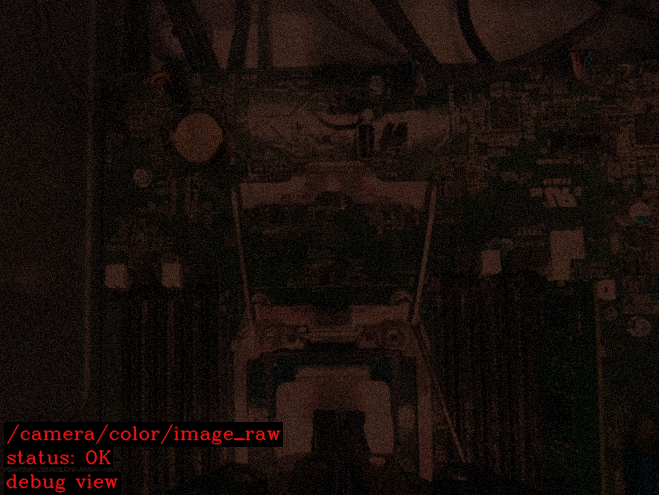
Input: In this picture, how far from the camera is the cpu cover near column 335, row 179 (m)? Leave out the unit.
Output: 0.181
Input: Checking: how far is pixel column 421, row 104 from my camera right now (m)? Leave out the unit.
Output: 0.190
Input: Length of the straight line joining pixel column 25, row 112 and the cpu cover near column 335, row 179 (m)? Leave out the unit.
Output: 0.105
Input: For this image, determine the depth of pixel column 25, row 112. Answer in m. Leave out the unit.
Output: 0.138
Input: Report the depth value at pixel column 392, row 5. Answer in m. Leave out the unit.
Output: 0.144
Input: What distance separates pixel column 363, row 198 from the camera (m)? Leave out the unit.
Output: 0.183
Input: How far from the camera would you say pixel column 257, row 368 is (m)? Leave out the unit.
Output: 0.178
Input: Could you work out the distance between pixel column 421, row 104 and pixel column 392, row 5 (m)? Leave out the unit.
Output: 0.052
